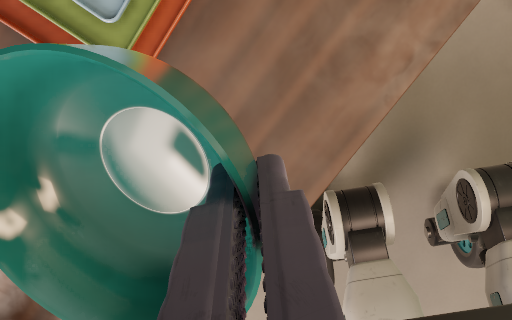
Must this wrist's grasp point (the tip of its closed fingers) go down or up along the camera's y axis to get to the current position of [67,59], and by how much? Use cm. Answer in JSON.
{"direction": "up", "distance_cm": 5.2}

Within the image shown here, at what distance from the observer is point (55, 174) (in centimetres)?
24.5

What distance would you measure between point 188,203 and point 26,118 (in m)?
0.089

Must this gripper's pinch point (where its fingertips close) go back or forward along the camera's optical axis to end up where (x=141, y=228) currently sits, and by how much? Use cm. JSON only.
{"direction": "forward", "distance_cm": 4.6}

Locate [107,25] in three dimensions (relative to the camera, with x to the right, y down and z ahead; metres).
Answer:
(-0.125, -0.113, 0.386)

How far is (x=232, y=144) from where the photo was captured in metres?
0.167

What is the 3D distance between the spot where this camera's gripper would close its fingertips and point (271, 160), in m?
0.020

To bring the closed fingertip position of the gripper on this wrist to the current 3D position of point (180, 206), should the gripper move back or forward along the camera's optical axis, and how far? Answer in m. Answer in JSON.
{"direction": "forward", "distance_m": 0.037}

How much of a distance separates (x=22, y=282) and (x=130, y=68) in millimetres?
143

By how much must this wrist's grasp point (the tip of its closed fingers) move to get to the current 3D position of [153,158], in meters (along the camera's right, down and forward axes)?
(-0.050, -0.011, 0.027)

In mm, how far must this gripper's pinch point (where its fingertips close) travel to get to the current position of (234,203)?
45

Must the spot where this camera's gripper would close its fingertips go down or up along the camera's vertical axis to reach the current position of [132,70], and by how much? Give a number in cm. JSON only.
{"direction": "up", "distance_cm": 4.0}

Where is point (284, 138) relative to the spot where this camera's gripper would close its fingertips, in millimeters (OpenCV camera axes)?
(29, -30, 220)

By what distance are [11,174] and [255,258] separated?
0.456ft

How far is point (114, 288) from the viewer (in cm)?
24.5

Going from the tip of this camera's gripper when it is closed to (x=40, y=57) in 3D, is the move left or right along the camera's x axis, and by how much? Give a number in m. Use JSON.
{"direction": "left", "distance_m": 0.080}

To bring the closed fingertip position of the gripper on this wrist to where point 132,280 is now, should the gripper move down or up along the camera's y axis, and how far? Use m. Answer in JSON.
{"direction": "down", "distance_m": 0.055}

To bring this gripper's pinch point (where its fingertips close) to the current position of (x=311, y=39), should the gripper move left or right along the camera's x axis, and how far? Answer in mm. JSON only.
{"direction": "right", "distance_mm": 51}

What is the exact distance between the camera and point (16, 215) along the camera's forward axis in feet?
0.770

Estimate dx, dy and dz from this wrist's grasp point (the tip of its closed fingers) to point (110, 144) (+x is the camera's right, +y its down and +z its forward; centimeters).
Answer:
(-7.4, -1.8, 3.2)
